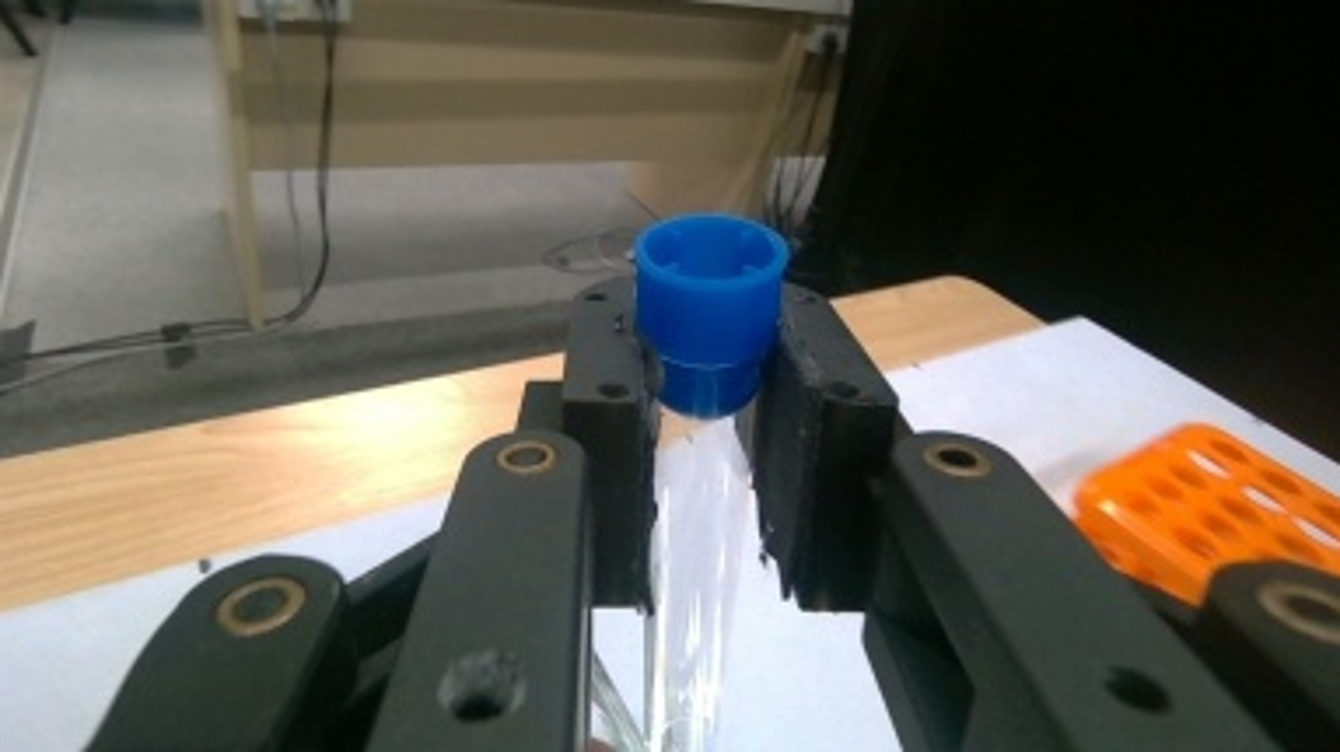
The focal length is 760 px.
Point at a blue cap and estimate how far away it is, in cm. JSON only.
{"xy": [711, 306], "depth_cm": 8.9}
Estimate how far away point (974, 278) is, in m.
1.364
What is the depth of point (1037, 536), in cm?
6.2
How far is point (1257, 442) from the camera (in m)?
0.458
